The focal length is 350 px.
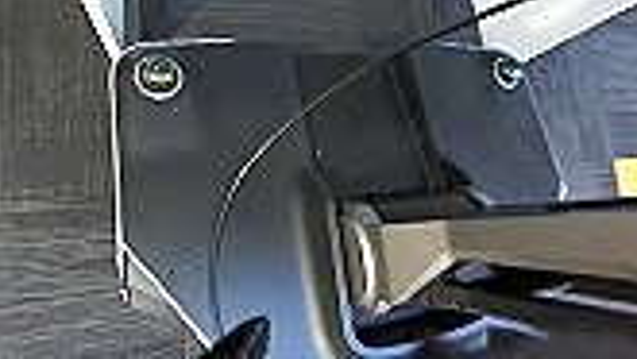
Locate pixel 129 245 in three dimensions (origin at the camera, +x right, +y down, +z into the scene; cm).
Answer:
(-20.0, 7.0, 36.1)

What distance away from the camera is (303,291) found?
0.395 meters

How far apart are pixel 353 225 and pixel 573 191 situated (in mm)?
924

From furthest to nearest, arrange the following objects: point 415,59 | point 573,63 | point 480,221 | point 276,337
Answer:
point 573,63, point 415,59, point 276,337, point 480,221

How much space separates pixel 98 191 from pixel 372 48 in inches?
26.50

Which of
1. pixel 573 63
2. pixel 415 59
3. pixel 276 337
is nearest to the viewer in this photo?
pixel 276 337

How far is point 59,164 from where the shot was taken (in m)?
0.610

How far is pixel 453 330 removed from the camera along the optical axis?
0.424 m

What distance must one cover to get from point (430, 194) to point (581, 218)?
24.2 cm

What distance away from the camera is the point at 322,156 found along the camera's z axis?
48.9cm

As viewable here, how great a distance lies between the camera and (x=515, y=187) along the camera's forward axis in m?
0.549

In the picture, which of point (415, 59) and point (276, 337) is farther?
point (415, 59)

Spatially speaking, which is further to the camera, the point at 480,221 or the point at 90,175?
the point at 90,175

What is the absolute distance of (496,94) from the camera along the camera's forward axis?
58.9 centimetres

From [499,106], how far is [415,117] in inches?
6.15

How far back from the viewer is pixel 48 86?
0.617 m

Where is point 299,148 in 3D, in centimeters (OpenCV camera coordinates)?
(-2.5, -4.0, 45.0)

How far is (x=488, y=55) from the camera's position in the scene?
0.604 m

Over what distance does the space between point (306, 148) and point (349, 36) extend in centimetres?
49.5

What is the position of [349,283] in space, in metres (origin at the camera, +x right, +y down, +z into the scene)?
(0.034, 0.116, 0.382)

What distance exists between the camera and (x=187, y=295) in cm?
36.4

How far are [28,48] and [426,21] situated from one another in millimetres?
876
